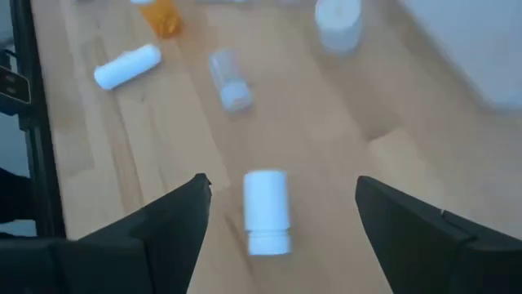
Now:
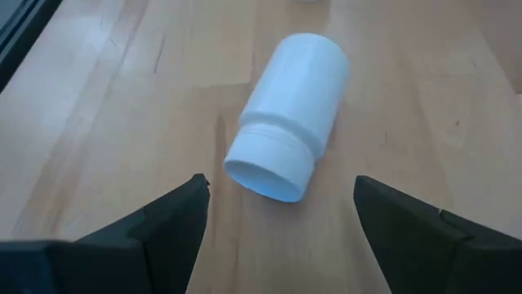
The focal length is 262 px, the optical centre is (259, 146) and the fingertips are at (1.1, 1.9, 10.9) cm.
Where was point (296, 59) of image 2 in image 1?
[262, 190]
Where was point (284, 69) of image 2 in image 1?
[259, 198]
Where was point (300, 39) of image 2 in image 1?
[258, 177]
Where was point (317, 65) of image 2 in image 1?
[274, 191]
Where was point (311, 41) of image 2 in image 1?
[265, 176]
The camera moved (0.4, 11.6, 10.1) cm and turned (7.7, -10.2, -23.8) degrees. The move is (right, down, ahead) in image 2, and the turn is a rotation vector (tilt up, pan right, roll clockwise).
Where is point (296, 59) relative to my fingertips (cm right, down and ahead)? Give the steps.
Match in image 1: (262, 190)
Lens distortion: small
With the camera's turn undone = (262, 190) rotated by (-7.7, 10.2, 23.8) degrees = (282, 234)
Disparity in y = 234 - 59 = 175 px
Pixels from centre = 234 - 146 = 88 px
Depth = (focal length · move down - pixels from centre · move ahead) / disparity = (262 · 11.6 - 88 · 10.1) / 175 = (3039.2 - 888.8) / 175 = 2150.4 / 175 = 12.3 cm
Right of the camera = (x - centre x) · depth / focal length = (296 - 259) · 12.3 / 262 = 1.7 cm
Down from the camera = (y - centre y) · depth / focal length = (59 - 146) · 12.3 / 262 = -4.1 cm
Offset = (right, down, depth) - fingertips = (1.7, -4.1, 12.3) - (1.1, 1.9, 10.9) = (0.6, -6.0, 1.4) cm
Between the fingers? no
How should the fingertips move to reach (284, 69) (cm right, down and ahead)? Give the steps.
Match in image 1: (259, 198)
Lens distortion: small
With the camera's turn undone = (259, 198) rotated by (-7.7, 10.2, 23.8) degrees = (276, 241)
Disparity in y = 241 - 69 = 172 px
Pixels from centre = 241 - 146 = 95 px
Depth = (focal length · move down - pixels from centre · move ahead) / disparity = (262 · 11.6 - 95 · 10.1) / 172 = (3039.2 - 959.5) / 172 = 2079.7 / 172 = 12.1 cm
Right of the camera = (x - centre x) · depth / focal length = (284 - 259) · 12.1 / 262 = 1.2 cm
Down from the camera = (y - centre y) · depth / focal length = (69 - 146) · 12.1 / 262 = -3.6 cm
Offset = (right, down, depth) - fingertips = (1.2, -3.6, 12.1) - (1.1, 1.9, 10.9) = (0.1, -5.5, 1.2) cm
Between the fingers? no
